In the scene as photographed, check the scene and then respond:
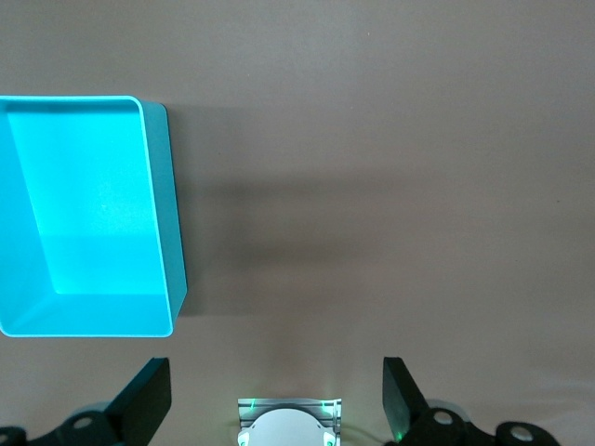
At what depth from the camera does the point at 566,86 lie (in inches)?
19.32

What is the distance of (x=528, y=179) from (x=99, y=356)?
0.78m

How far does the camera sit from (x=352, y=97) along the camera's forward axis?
1.620ft

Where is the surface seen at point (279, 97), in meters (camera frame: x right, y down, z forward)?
(-0.029, -0.178, 0.493)

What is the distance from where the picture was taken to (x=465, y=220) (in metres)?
0.56

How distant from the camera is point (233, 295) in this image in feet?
1.97

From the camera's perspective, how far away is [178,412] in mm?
692

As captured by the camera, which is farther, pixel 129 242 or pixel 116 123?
pixel 129 242

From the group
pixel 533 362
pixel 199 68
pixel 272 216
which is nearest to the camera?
pixel 199 68

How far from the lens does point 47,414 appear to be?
0.69 m

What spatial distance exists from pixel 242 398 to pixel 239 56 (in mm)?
589

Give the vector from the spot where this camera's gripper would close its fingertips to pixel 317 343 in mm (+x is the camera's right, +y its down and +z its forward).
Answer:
(41, 143, 471)

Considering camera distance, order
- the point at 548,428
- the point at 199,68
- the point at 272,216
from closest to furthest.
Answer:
the point at 199,68, the point at 272,216, the point at 548,428

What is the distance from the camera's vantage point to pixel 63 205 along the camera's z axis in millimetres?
547

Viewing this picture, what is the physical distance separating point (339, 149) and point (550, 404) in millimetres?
642

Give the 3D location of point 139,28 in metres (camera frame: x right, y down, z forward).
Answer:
(-0.209, -0.258, 0.464)

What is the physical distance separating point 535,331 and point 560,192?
25.1 cm

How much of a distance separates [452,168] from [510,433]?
1.595ft

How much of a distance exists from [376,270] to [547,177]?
0.29m

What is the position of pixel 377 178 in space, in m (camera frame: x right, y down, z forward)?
(0.115, -0.071, 0.533)

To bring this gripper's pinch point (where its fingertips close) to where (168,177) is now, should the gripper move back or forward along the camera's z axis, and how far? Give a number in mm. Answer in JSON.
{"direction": "forward", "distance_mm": 338}

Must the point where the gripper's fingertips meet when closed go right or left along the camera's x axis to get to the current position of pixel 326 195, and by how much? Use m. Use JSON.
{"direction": "right", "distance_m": 0.050}

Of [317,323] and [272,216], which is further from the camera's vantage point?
[317,323]

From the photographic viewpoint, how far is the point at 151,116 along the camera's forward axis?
1.440 ft

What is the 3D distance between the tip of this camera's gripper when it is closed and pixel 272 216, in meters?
0.40

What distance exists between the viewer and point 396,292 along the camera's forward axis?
0.60 meters

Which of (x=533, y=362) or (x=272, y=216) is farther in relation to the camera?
(x=533, y=362)
